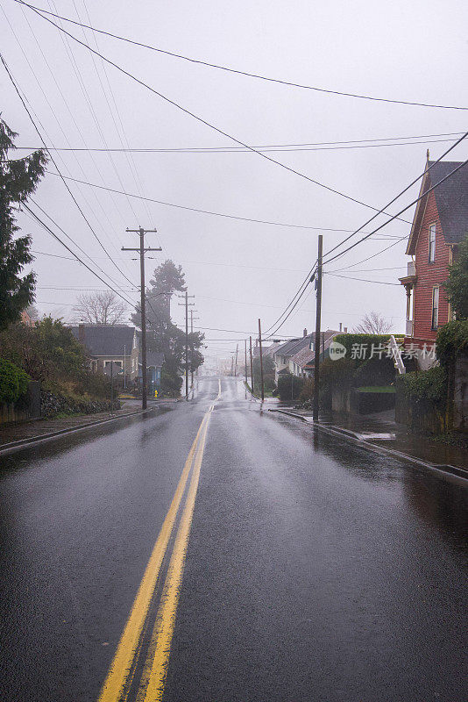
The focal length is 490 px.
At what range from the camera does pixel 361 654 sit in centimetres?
332

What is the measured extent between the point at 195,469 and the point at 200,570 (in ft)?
16.1

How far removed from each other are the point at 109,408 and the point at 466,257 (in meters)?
21.6

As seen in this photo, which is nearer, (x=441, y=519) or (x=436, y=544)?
(x=436, y=544)

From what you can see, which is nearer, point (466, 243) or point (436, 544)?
point (436, 544)

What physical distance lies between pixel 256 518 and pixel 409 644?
3.09 m

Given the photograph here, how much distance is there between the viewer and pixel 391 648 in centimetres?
339

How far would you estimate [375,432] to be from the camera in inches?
652

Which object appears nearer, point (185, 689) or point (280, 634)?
point (185, 689)

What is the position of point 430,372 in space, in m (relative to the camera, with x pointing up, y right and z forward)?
(-0.69, 6.30, 15.60)

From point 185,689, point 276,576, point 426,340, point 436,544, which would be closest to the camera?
point 185,689

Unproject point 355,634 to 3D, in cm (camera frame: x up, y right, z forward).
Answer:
(-207, 89, 356)

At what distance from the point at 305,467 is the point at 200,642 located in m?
6.96

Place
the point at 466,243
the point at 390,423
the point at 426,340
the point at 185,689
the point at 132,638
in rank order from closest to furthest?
the point at 185,689, the point at 132,638, the point at 466,243, the point at 390,423, the point at 426,340

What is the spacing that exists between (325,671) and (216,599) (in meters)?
1.20

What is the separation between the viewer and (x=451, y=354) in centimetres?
1381

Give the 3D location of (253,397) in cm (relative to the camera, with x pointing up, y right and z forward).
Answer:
(-625, 268, 6612)

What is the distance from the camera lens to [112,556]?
502cm

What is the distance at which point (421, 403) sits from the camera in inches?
621

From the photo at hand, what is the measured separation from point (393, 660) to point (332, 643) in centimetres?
41

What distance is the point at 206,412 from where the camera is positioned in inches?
1109

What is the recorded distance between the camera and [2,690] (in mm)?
2916

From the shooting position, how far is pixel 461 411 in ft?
44.2
